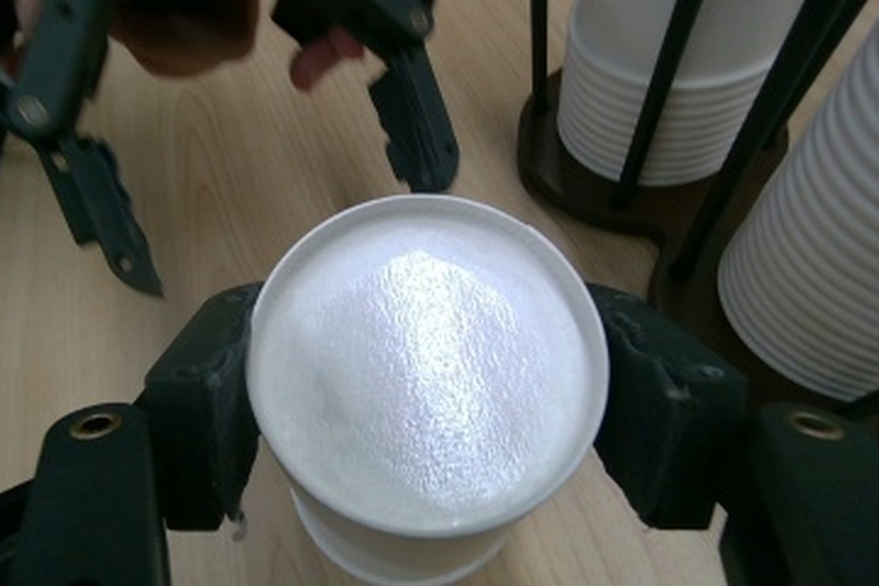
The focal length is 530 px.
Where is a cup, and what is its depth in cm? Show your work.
Position in the image: (428, 365)
Endpoints: (273, 451), (595, 310)
Span in the image = √((595 - 273)² + (451 - 310)²) = 352 px
Real span ≈ 5.3 cm
Distance from the camera = focal length · real span / span in the image = 530 · 5.3 / 352 = 8.0 cm
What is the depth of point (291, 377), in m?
0.081
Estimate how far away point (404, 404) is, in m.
0.078
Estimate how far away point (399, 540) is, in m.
0.073
